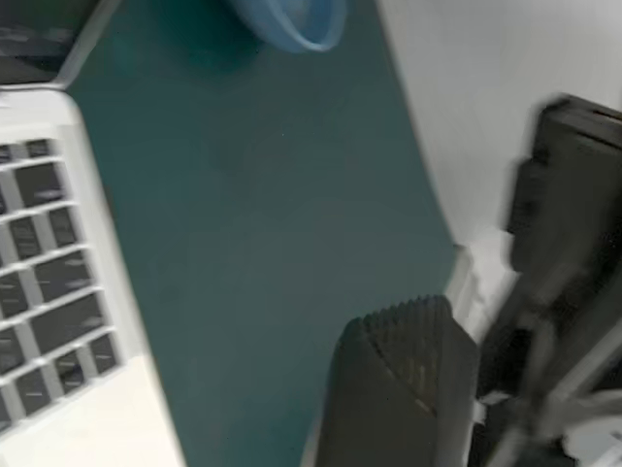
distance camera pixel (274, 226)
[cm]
44.5 cm
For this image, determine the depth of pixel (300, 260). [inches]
18.4 in
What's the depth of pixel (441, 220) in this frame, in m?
0.741 m
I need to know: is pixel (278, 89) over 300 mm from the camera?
yes
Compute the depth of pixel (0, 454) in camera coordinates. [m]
0.255 m
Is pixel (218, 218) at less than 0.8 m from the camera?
yes
